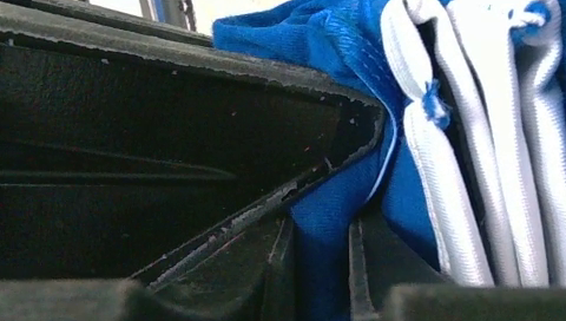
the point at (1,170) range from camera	0.084 metres
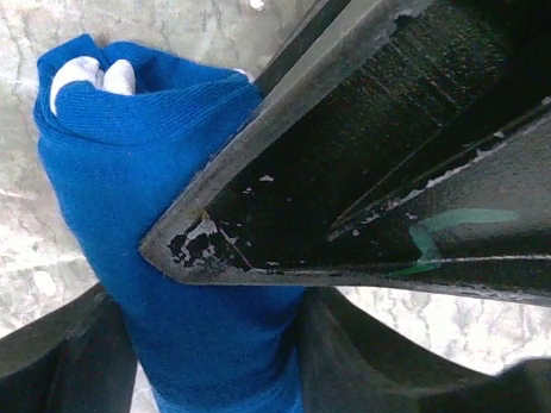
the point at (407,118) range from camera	0.077 metres
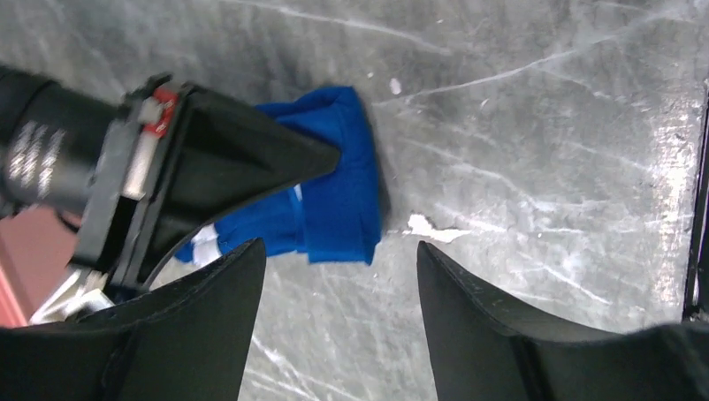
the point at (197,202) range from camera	0.192 metres
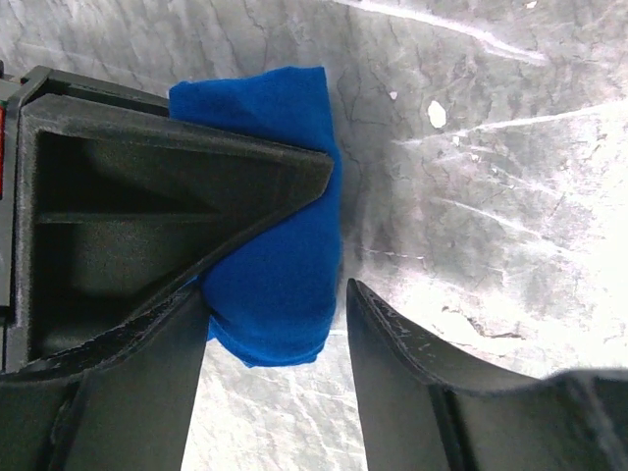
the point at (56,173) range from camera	0.090 metres
